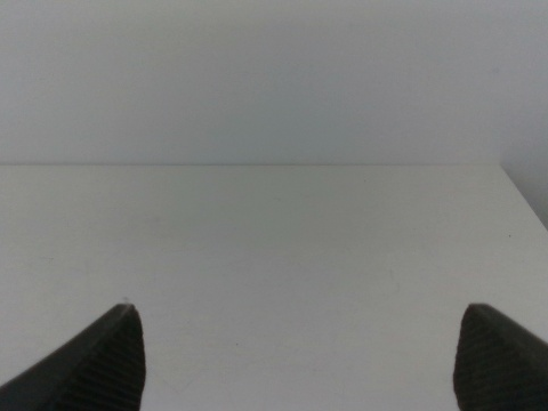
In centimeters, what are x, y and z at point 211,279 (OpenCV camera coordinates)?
(-5.3, 6.3, 44.0)

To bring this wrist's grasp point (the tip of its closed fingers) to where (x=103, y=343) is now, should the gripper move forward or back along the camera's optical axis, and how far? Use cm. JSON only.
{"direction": "back", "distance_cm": 2.3}

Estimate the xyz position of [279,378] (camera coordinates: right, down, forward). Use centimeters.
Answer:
(0.3, 11.4, 34.0)

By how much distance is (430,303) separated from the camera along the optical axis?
406 millimetres

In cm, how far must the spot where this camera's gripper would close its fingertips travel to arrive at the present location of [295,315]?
28.2

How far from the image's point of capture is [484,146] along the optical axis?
63.0 centimetres

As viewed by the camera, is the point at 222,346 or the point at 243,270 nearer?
the point at 222,346

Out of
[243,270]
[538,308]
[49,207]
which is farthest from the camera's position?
[49,207]

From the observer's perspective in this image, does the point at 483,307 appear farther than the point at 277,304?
No

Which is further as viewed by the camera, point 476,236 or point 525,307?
point 476,236

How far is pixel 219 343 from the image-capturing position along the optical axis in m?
0.370

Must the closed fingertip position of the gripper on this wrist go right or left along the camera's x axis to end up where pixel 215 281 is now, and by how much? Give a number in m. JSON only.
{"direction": "left", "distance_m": 0.055}

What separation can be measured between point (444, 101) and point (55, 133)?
1.573 ft

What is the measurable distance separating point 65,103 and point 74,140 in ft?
0.162

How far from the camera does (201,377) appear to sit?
1.118 ft

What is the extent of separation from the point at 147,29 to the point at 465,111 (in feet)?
1.240

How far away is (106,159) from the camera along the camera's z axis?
26.26 inches

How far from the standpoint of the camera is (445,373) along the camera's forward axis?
1.118ft

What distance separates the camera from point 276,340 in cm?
37.2

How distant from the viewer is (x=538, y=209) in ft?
2.181

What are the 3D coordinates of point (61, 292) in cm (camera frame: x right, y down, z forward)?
(-17.7, 7.3, 42.7)

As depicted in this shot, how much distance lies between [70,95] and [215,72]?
183 millimetres

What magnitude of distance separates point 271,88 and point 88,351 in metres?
0.543

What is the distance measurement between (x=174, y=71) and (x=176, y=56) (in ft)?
0.059

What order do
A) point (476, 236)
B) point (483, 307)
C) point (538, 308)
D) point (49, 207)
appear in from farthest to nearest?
point (49, 207)
point (476, 236)
point (538, 308)
point (483, 307)

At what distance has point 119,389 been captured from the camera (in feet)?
0.337

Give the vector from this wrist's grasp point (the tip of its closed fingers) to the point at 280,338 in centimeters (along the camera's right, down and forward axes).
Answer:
(-0.1, 6.3, 25.4)
